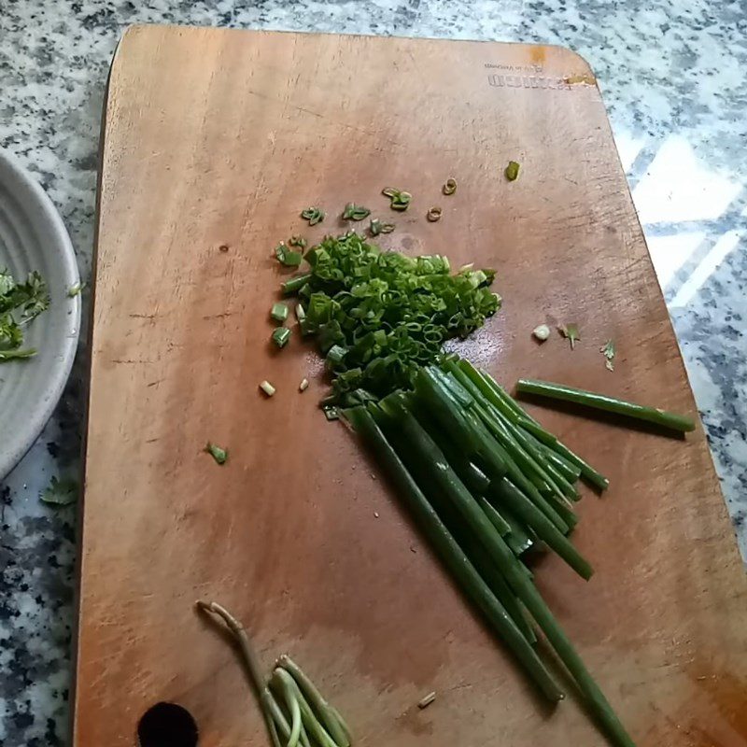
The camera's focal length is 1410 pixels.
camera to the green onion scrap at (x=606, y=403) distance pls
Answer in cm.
Around 55.9cm
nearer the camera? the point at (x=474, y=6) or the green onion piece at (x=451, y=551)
The green onion piece at (x=451, y=551)
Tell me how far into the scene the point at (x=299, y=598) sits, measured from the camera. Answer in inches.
Around 19.8in
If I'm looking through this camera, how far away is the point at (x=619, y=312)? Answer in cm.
Around 59.1cm
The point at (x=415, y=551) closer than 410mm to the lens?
No
